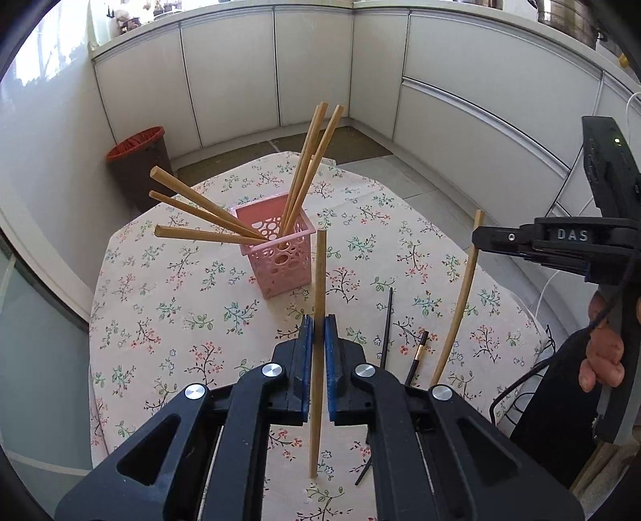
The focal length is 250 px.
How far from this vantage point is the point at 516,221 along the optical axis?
604mm

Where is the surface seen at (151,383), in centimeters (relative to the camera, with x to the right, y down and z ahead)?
(-21.4, 15.3, 23.1)

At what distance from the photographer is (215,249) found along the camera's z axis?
36.7 cm

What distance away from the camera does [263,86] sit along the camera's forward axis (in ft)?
2.996

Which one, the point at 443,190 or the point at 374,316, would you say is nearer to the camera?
the point at 374,316

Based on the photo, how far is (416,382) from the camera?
245 millimetres

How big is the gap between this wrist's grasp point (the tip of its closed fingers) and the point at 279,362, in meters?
0.047

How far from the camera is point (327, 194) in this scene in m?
0.460

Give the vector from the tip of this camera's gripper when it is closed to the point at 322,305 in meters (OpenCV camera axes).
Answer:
(0.001, -0.011, 0.004)

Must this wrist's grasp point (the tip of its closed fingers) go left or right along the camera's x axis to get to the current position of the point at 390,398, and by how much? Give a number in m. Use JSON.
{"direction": "right", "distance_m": 0.021}

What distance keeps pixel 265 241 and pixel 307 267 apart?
64mm

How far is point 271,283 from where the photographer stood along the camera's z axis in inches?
11.69

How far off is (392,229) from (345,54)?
1125mm

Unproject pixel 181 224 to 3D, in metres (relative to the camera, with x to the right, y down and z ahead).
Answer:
(-0.255, -0.069, 0.401)

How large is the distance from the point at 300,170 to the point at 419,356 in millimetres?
254

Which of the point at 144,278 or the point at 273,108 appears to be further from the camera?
the point at 273,108

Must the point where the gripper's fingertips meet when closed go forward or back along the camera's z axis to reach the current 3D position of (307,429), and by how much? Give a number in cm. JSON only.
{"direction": "forward", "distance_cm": 8.6}

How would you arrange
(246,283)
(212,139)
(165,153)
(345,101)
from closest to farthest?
(246,283) → (165,153) → (212,139) → (345,101)

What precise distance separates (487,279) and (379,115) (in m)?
0.995

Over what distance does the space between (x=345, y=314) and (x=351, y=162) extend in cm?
90.1

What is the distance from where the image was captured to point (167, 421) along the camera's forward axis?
4.8cm

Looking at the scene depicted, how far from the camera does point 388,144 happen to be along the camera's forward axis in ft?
3.641

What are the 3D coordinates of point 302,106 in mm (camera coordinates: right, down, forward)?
(-91, -799, 1083)

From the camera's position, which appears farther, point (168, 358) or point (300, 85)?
point (300, 85)

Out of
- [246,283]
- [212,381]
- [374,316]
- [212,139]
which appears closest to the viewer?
[212,381]

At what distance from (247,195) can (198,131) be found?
2.677 ft

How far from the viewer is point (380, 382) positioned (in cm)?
7.1
